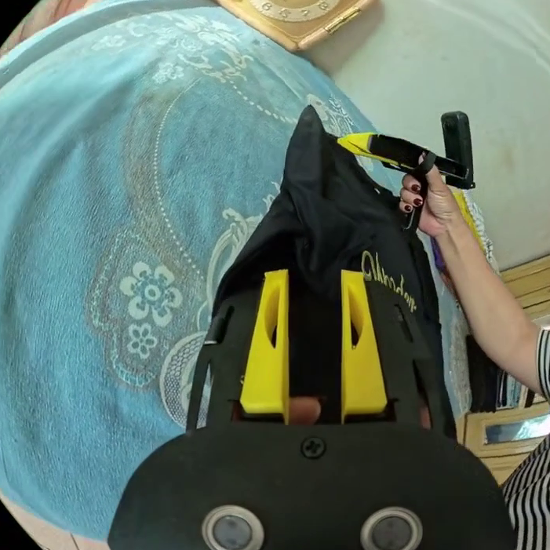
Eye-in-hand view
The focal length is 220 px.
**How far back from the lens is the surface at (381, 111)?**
29.8 in

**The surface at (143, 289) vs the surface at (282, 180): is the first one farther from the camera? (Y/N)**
N

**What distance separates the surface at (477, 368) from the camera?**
33.7 in

